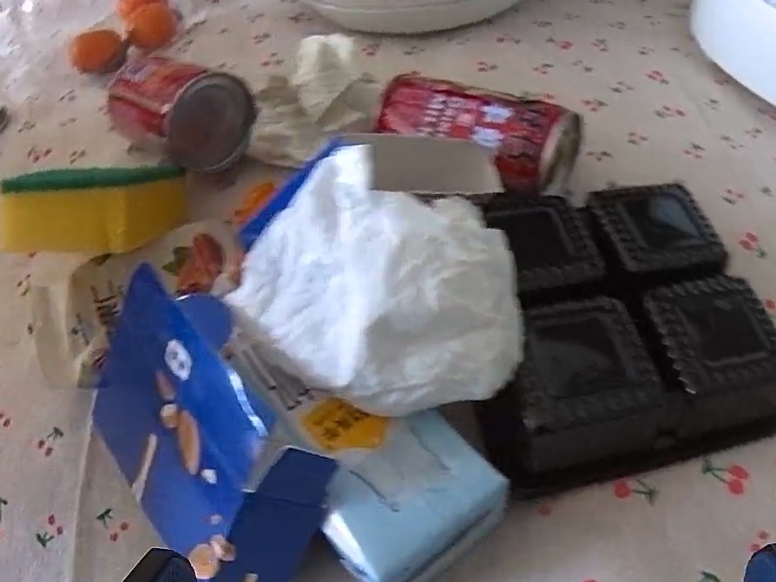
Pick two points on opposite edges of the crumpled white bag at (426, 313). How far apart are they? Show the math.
Physical size ≈ 7.6 cm
Edges: (263, 230), (518, 360)
Size in the image = √((518 - 263)² + (360 - 230)²) = 286 px
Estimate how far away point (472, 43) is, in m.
0.350
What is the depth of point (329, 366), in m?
0.144
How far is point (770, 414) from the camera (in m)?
0.203
